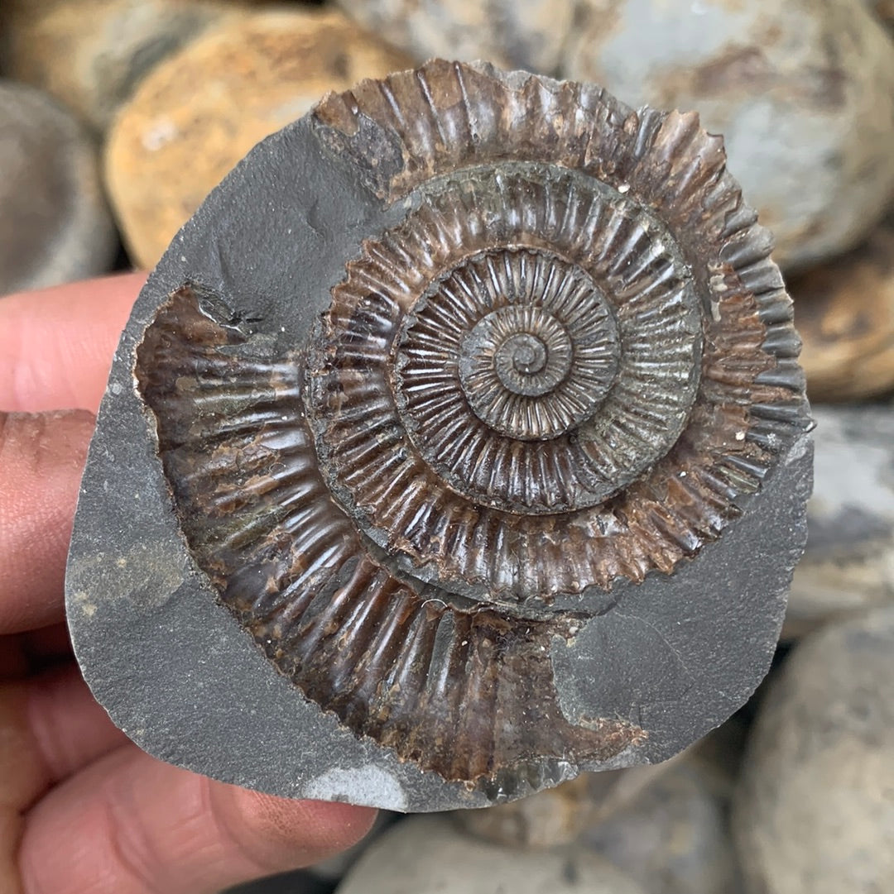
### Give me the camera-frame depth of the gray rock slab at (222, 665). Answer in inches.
5.5 inches from the camera.

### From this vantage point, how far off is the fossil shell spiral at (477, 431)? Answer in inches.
Its depth is about 5.2 inches.

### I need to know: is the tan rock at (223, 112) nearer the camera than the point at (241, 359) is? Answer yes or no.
no

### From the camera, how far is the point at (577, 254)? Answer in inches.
About 5.2 inches.

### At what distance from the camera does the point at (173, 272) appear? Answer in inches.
5.5 inches.

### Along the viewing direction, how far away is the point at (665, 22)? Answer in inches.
Maybe 7.1 inches.

